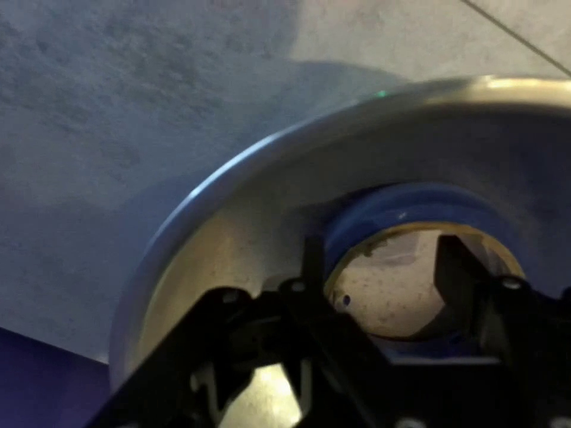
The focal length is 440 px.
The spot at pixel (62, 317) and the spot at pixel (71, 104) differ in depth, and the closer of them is the spot at pixel (71, 104).
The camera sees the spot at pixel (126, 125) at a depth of 17 cm.
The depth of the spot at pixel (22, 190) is 18 cm.
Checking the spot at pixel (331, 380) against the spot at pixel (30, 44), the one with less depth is the spot at pixel (331, 380).
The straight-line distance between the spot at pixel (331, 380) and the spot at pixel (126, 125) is 13 cm.
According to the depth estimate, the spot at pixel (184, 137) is 17 cm from the camera.
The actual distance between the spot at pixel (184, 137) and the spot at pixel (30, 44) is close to 6 cm.
